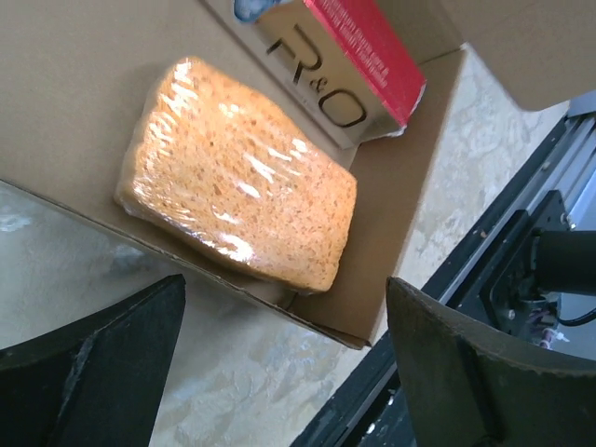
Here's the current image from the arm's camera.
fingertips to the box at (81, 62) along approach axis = 7 centimetres
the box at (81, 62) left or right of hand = Left
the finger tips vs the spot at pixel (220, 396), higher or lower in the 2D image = Higher
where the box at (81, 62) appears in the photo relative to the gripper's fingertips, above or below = Above
